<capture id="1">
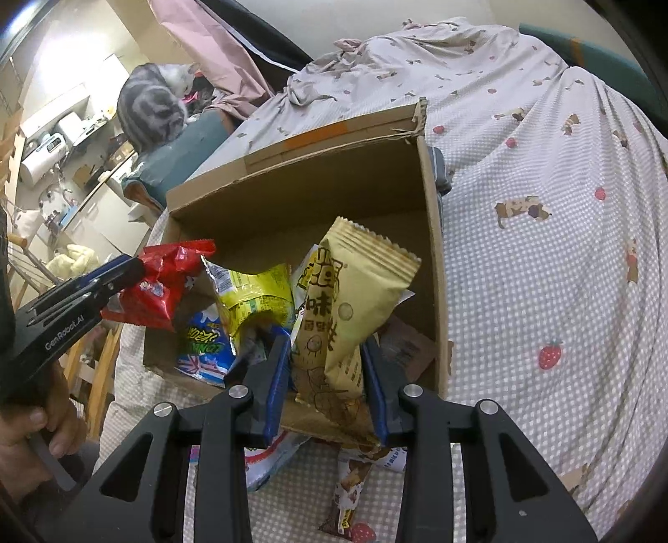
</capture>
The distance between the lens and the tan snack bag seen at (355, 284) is 79 millimetres.
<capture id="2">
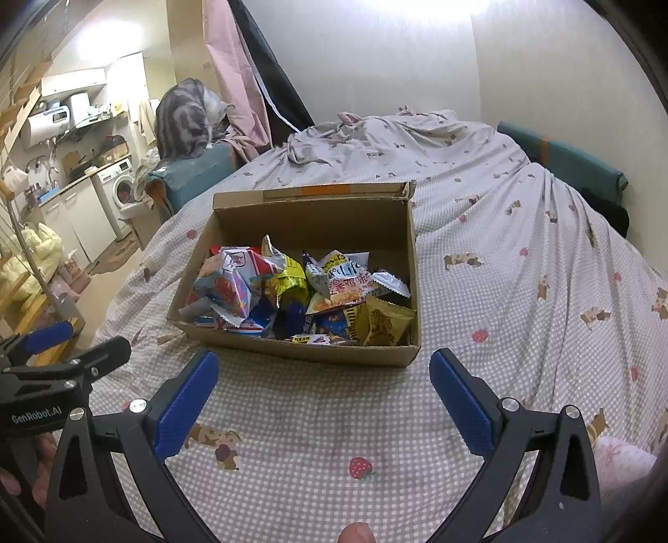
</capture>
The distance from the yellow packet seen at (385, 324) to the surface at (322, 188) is 339 millimetres.
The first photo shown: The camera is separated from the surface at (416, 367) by 191 millimetres.
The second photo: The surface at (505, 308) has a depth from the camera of 294 millimetres.
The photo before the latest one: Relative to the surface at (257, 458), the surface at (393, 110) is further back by 128 millimetres.
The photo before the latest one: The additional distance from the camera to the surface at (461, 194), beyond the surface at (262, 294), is 73 millimetres.
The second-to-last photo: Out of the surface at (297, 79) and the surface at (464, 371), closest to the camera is the surface at (464, 371).
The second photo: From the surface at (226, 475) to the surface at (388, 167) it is 913 millimetres.
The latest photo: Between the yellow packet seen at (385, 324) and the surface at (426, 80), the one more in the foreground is the yellow packet seen at (385, 324).
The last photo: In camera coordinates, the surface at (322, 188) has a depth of 486 millimetres.
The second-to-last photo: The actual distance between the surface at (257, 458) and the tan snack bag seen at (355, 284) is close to 150 millimetres.
